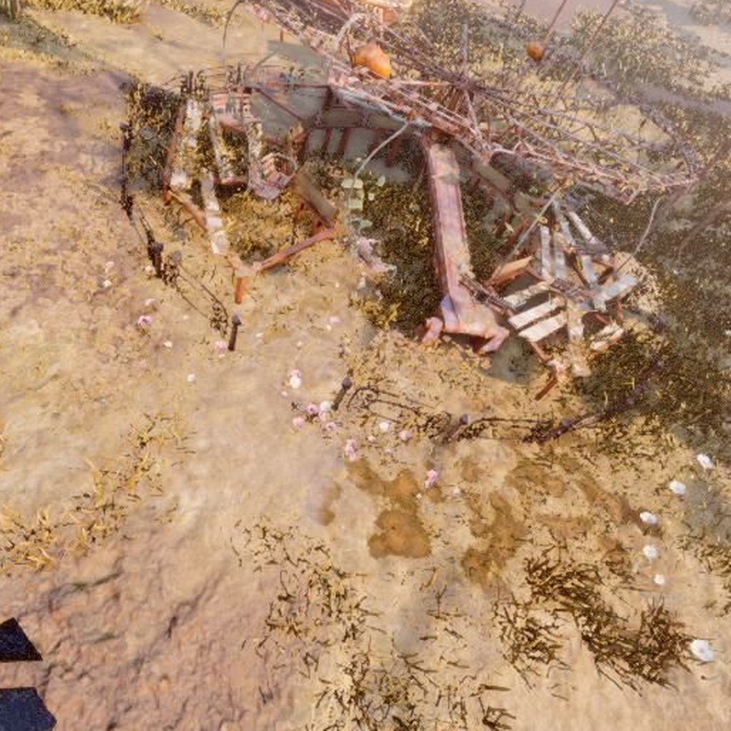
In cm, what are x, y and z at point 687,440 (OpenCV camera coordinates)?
(651, 148, 966)

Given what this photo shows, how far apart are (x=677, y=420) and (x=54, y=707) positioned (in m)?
11.3

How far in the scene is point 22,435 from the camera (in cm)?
574

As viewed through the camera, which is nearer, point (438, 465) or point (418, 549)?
point (418, 549)

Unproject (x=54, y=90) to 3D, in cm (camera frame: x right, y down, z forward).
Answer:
(-762, -675, 1046)

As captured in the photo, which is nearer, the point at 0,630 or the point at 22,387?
the point at 0,630

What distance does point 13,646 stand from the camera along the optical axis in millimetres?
4595

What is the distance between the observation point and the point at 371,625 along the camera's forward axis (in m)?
5.77

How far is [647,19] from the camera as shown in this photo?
39.8 metres

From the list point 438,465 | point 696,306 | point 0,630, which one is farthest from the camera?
point 696,306

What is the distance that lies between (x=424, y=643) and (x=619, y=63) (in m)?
38.4

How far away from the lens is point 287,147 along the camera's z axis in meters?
10.8

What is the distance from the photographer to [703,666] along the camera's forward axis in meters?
7.01

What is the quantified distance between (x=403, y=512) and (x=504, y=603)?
5.63 ft

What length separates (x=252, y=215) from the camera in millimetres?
9767

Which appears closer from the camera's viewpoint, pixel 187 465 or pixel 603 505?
pixel 187 465

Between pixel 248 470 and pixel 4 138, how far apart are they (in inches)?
340

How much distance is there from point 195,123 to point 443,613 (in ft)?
35.8

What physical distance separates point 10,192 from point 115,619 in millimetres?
7502

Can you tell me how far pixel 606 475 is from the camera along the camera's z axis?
28.3 feet

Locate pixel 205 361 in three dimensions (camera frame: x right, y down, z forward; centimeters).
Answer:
(-257, -7, 716)

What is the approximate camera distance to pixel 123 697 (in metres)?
4.70

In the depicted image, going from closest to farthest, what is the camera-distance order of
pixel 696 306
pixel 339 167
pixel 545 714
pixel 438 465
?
pixel 545 714 < pixel 438 465 < pixel 339 167 < pixel 696 306
